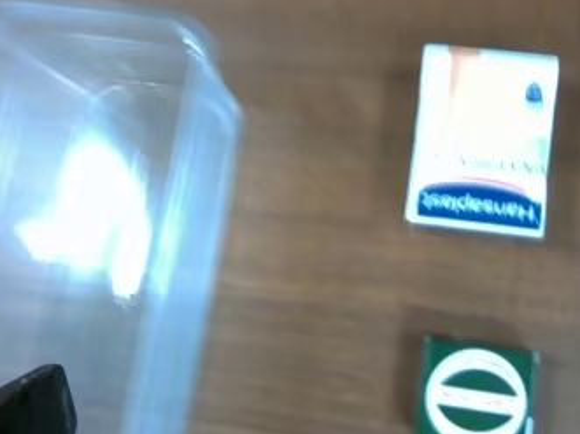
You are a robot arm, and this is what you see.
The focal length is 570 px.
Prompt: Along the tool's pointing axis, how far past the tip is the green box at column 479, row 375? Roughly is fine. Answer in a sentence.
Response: The remaining forward travel before the fingers are even with the green box at column 479, row 375 is 18 cm.

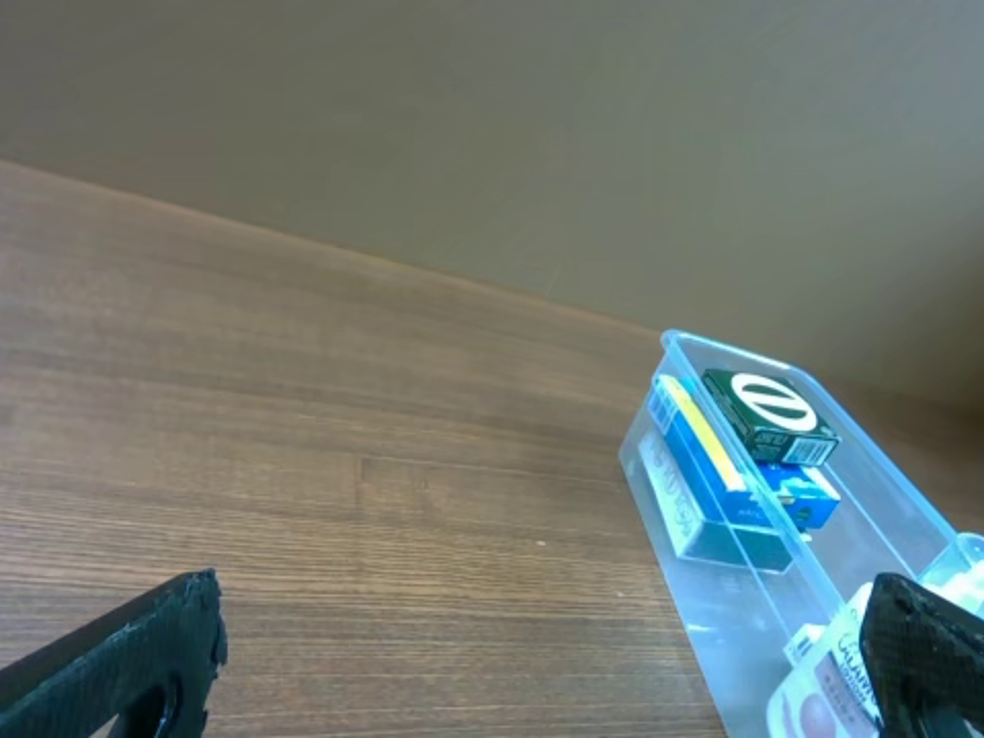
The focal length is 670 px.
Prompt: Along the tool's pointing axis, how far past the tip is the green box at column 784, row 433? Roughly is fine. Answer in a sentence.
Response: The remaining forward travel before the fingers are even with the green box at column 784, row 433 is 26 cm.

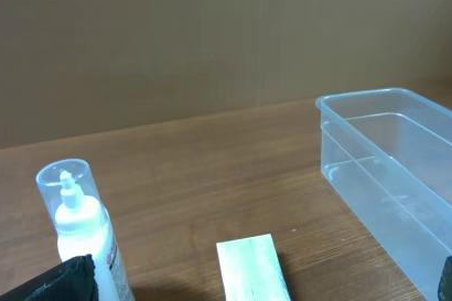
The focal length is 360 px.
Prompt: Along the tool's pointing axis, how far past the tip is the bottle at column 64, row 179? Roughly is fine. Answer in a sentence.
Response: The remaining forward travel before the fingers are even with the bottle at column 64, row 179 is 11 cm.

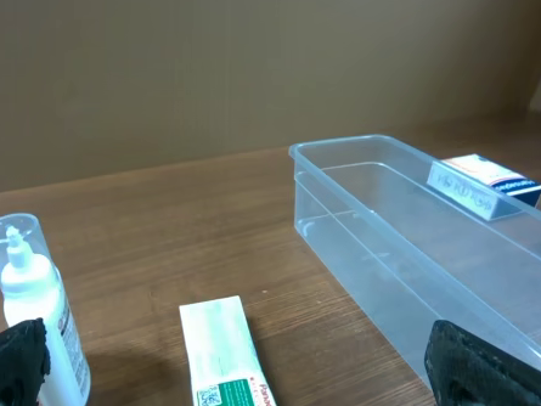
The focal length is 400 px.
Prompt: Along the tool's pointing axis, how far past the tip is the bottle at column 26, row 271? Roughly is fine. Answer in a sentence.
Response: The remaining forward travel before the fingers are even with the bottle at column 26, row 271 is 10 cm.

